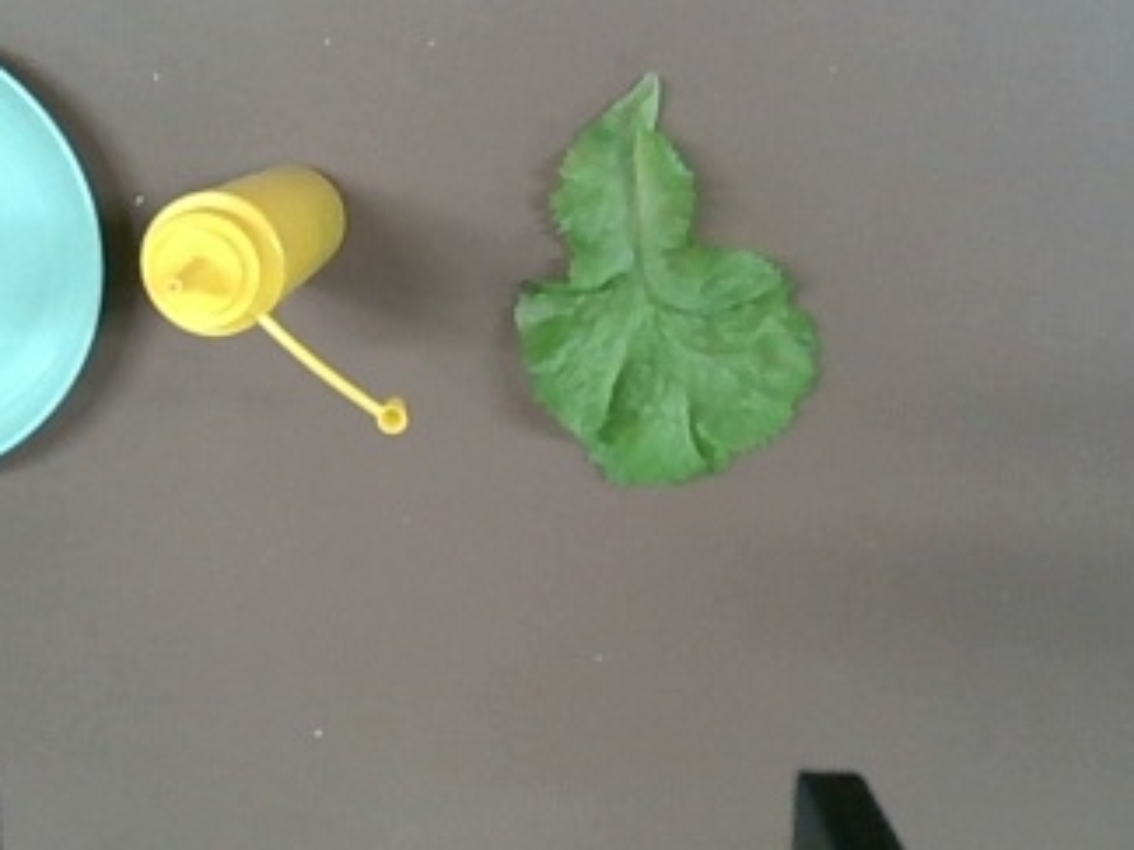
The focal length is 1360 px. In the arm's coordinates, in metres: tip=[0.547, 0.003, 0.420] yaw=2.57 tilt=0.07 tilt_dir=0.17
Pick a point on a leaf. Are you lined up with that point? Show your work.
Leaf: at (673, 348)
Where the gripper would land: (515, 287)
Gap right in the image ≈ 0.066 m
Gap up in the image ≈ -0.024 m
Image right, in the arm's axes = (cos(yaw), sin(yaw)) = (cos(2.57), sin(2.57)) = (-0.841, 0.541)
Image up, in the arm's axes = (-sin(yaw), cos(yaw)) = (-0.541, -0.841)
Move = gap right × image right + gap up × image up = 0.066 × (-0.841, 0.541) + (-0.024) × (-0.541, -0.841) = (-0.043, 0.056) m
Goal = tip + move = (0.547, 0.003) + (-0.043, 0.056) = (0.504, 0.059) m
Distance to move = √((-0.043)² + 0.056²) = 0.071 m
Lined up (within 0.02 m)? 0.071 ≥ 0.02, so no
